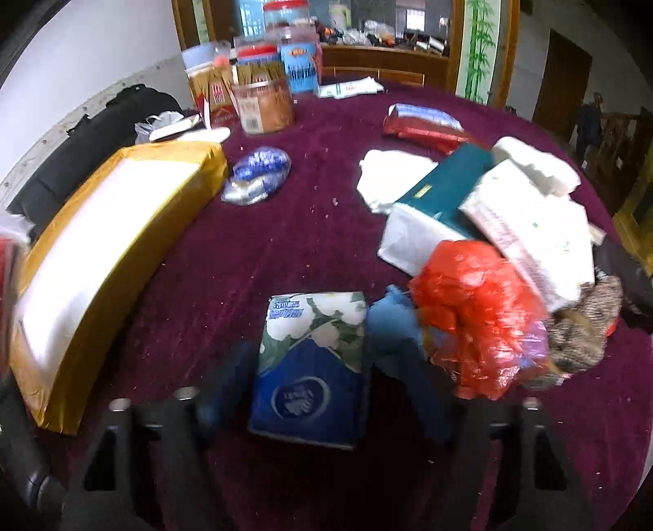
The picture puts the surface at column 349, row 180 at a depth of 0.231 metres.
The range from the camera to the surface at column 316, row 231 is 0.194 metres.
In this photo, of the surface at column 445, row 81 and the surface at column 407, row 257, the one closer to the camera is the surface at column 407, row 257.
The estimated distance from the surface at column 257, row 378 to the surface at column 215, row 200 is 0.192 metres.
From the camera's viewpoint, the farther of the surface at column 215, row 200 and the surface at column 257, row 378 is the surface at column 215, row 200.
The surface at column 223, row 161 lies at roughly 0.222 metres from the camera.
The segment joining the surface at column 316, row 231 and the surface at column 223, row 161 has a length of 0.130 metres.
